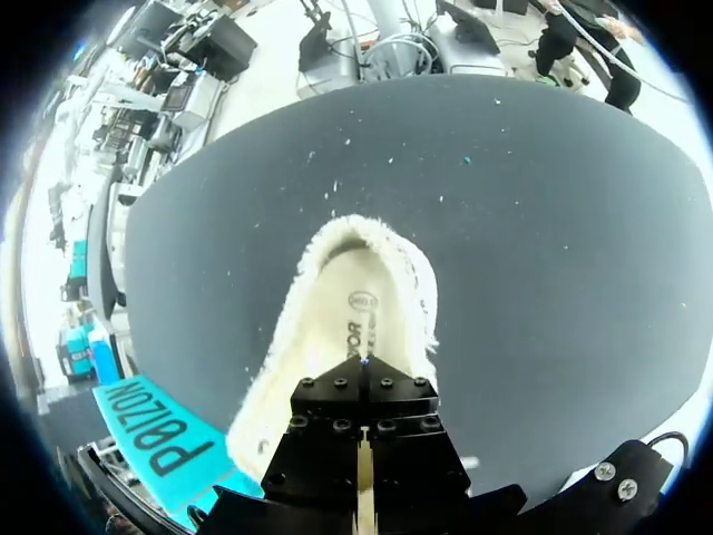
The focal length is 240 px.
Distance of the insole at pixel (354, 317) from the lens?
12.3 centimetres
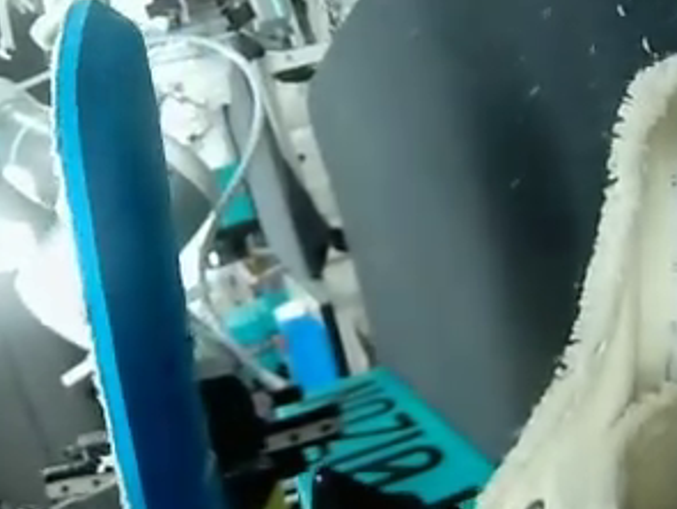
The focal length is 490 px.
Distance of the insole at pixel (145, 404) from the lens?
6.0 centimetres
